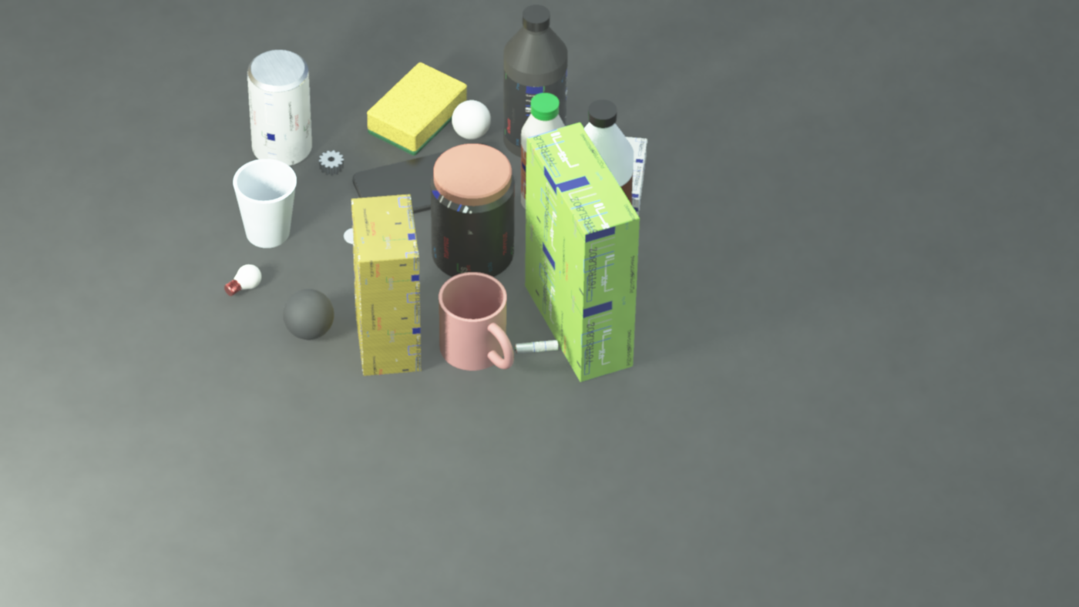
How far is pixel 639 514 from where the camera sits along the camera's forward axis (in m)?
3.663

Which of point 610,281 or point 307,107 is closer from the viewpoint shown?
point 610,281

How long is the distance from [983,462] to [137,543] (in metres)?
0.866

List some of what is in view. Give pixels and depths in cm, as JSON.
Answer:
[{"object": "ball", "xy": [308, 314], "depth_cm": 378.4}, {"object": "mug", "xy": [474, 323], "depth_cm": 374.2}]

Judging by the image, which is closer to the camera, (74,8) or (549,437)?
(549,437)

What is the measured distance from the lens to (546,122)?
3.866 meters

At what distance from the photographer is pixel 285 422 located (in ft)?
12.278

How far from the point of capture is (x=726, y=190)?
3.983 m

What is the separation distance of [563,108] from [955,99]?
0.457 metres

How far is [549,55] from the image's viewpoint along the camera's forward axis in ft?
12.849

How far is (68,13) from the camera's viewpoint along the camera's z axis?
13.676 feet

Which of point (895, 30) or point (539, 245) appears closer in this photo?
point (539, 245)

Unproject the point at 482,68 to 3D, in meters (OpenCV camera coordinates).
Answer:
(-0.064, -0.267, 4.113)

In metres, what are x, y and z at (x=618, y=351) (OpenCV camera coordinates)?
(0.082, 0.050, 3.774)

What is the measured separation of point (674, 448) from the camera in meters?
3.724

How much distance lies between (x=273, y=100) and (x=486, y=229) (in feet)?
0.949

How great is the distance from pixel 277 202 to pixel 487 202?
0.232m

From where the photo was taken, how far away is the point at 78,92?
4079mm
